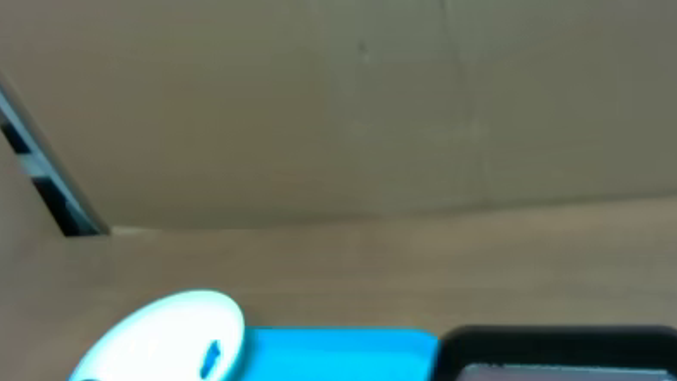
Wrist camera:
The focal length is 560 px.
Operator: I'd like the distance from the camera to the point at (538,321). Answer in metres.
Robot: 0.487
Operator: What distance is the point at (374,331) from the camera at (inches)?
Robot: 20.7
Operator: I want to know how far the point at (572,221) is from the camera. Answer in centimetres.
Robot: 60.8
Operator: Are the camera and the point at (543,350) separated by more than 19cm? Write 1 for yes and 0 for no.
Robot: 1
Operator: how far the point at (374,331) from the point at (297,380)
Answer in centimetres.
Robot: 8.4
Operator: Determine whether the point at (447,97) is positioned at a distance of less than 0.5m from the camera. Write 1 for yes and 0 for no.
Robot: 0
